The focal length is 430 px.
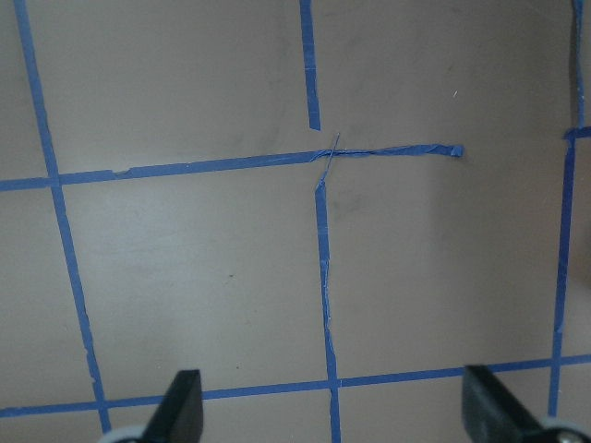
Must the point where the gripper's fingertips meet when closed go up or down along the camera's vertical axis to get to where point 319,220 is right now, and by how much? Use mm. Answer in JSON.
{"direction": "up", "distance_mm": 60}

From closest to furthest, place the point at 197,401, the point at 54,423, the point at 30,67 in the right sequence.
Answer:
the point at 197,401 < the point at 30,67 < the point at 54,423

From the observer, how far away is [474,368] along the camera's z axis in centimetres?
14.0

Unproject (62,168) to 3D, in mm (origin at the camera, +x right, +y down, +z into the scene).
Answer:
(-214, -50, 390)

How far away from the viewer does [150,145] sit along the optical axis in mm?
387

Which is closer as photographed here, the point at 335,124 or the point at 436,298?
the point at 335,124

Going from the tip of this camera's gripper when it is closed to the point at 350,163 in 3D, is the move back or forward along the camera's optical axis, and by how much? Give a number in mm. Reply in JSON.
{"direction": "forward", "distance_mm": 235}

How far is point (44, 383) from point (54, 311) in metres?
0.083

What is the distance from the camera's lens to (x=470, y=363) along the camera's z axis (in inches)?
17.51

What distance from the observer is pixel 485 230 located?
0.412 m

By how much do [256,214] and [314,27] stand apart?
17.3 centimetres

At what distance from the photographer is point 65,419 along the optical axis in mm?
449

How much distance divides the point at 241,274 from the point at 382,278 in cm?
13.8

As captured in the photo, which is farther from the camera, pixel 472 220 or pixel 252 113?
pixel 472 220

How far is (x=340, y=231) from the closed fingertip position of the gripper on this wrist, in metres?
0.255

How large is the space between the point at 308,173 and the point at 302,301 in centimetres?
12.6

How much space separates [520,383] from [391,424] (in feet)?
0.466

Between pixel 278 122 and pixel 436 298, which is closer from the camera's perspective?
pixel 278 122

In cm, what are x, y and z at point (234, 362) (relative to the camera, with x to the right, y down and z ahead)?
(-6.4, 14.2, 43.8)

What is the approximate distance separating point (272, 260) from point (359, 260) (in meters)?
0.084

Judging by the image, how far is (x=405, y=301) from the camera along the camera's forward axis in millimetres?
427

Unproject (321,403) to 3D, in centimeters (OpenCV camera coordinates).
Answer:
(2.6, 19.1, 45.1)

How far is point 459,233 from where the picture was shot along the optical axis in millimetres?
412

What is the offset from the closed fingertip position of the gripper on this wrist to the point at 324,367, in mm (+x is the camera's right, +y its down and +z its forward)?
(16, 92, 281)

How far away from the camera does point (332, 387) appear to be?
0.447 meters

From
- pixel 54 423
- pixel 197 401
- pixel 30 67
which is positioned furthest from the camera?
pixel 54 423

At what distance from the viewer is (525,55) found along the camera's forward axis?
0.377 metres
